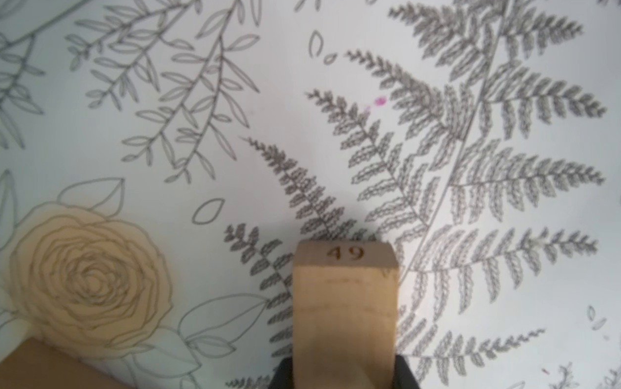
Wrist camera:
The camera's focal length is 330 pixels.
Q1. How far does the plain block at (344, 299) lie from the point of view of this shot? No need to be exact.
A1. 3 inches

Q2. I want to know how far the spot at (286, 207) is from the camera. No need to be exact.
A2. 3 inches

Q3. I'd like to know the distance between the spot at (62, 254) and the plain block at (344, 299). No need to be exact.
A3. 3 inches

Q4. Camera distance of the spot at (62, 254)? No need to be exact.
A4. 3 inches

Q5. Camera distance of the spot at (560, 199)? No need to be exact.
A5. 3 inches

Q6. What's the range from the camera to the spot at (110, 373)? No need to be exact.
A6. 4 inches

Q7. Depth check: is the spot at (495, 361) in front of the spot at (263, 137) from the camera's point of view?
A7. No

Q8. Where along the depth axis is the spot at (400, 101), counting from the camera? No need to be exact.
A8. 3 inches

